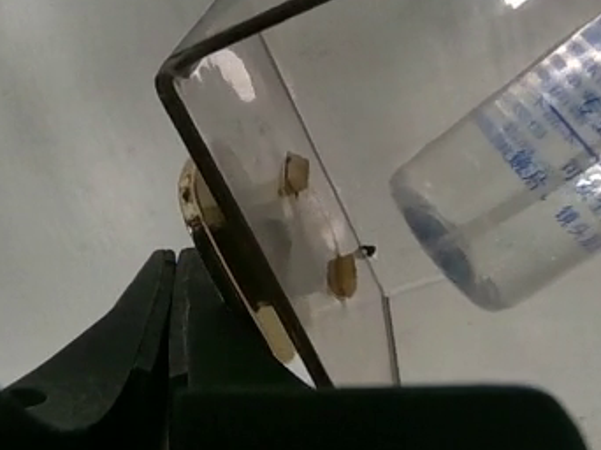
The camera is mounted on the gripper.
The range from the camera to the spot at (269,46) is 213 mm.
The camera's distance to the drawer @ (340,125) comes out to 225 mm.
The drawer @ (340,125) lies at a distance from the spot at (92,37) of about 84 mm.
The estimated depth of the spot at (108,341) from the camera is 92 mm.
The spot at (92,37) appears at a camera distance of 211 mm.
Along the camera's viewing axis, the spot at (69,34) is 210 mm out.
